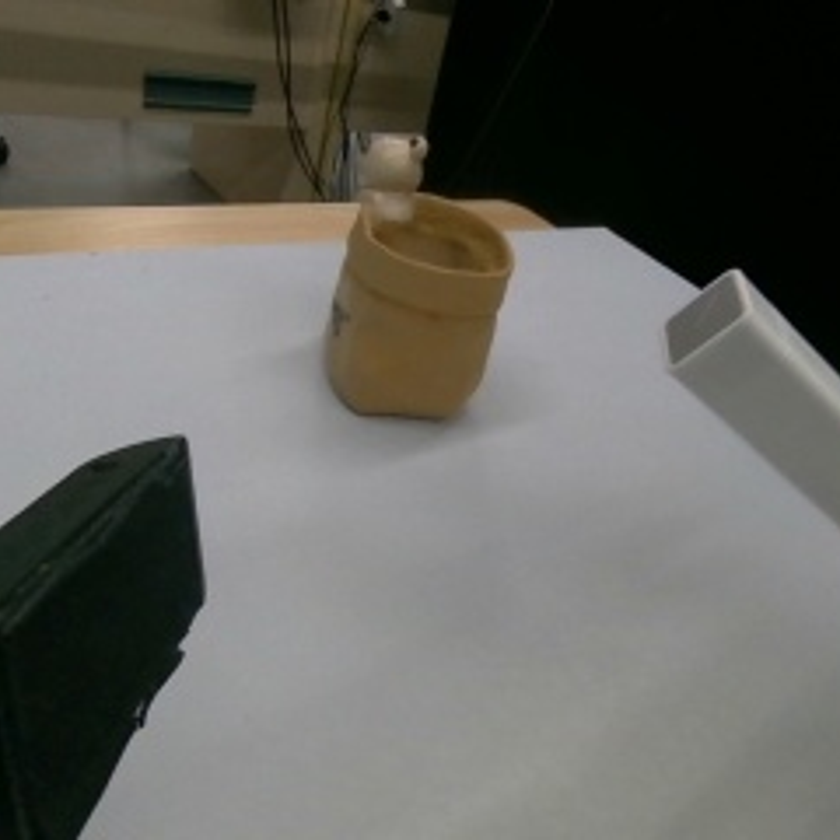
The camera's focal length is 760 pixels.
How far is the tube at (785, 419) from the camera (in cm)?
14.9
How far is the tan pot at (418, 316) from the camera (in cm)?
31.0
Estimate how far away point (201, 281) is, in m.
0.381
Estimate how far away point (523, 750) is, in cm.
21.8
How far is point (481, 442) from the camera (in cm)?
33.5
